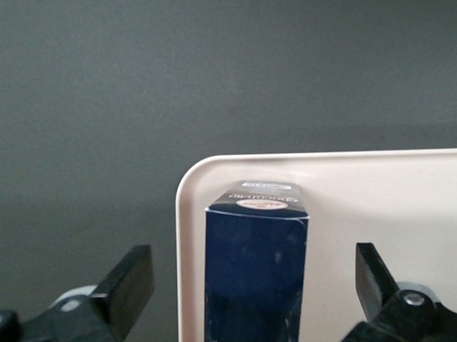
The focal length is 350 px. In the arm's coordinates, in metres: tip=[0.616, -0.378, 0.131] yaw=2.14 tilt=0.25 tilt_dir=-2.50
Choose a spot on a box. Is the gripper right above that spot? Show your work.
Box: pixel (257, 224)
Where the gripper would land: (252, 240)
Offset right in the image ~ 0.003 m
Offset up in the image ~ 0.008 m
Image right, in the arm's axes = (cos(yaw), sin(yaw)) = (cos(2.14), sin(2.14)) = (-0.539, 0.842)
Image up, in the arm's axes = (-sin(yaw), cos(yaw)) = (-0.842, -0.539)
Move = offset right * image right + offset up * image up = 0.003 * (-0.539, 0.842) + 0.008 * (-0.842, -0.539) = (-0.008, -0.002) m
Goal = tip + move = (0.616, -0.378) + (-0.008, -0.002) = (0.608, -0.380) m
Length of the move = sqrt((-0.008)**2 + (-0.002)**2) = 0.008 m
Lined up (within 0.02 m)? 0.008 < 0.02, so yes
